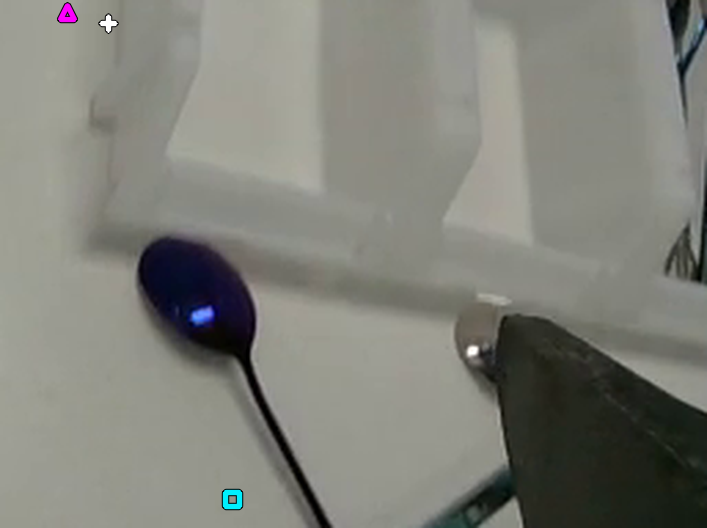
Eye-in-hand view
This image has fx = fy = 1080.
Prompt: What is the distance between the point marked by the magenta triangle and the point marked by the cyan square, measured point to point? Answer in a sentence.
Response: They're about 20.3 cm apart.

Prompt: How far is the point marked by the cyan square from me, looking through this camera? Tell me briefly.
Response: Roughly 40.5 cm.

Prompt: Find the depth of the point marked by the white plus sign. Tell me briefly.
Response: Close to 43.4 cm.

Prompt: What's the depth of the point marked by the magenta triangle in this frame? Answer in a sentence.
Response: That's 42.3 cm.

